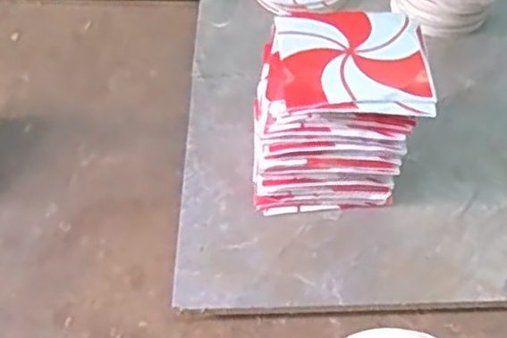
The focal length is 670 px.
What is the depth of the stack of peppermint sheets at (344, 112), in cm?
52.9
